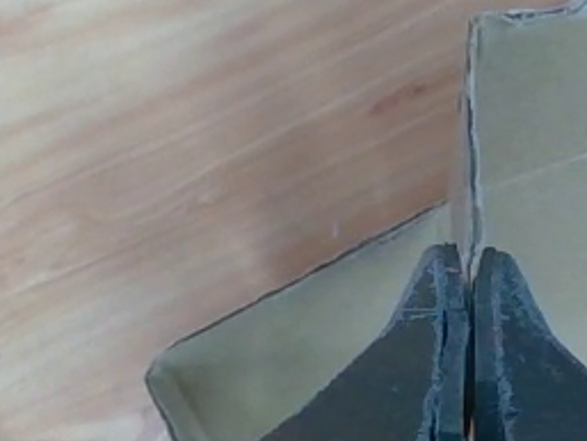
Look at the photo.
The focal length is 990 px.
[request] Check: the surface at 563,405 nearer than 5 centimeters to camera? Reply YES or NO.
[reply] NO
